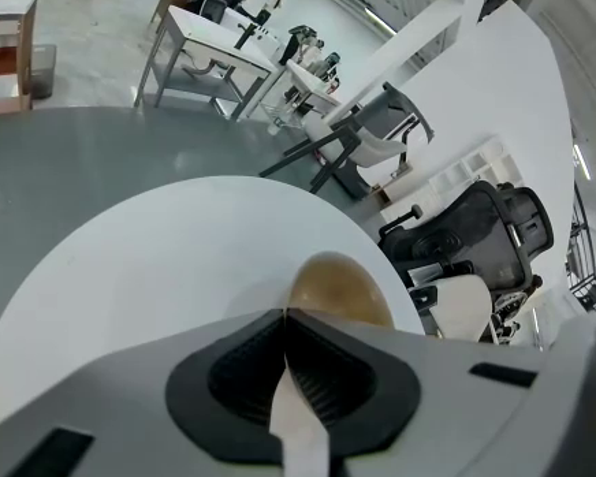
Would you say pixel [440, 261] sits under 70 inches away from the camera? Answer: Yes
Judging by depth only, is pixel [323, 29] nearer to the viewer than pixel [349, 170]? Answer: No
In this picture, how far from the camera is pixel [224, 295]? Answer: Around 5.7 inches.
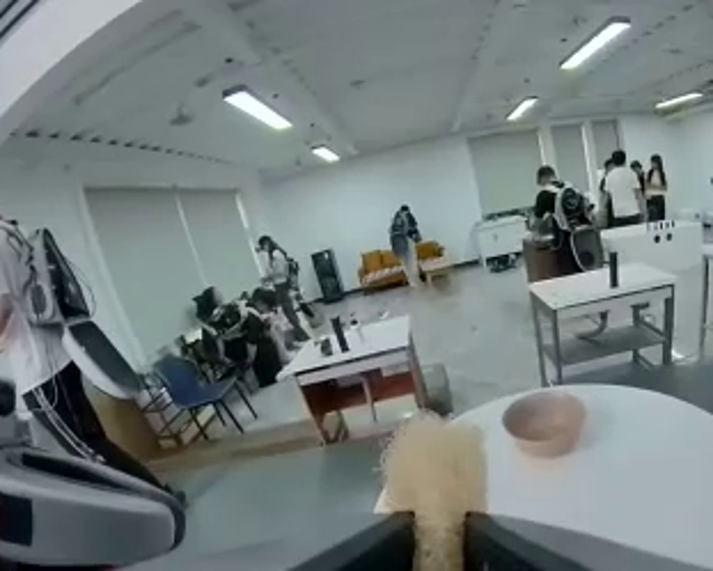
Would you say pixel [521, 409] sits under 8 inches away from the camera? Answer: No
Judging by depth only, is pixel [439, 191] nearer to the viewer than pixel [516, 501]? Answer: No
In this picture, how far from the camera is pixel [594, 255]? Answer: Around 110.5 inches.
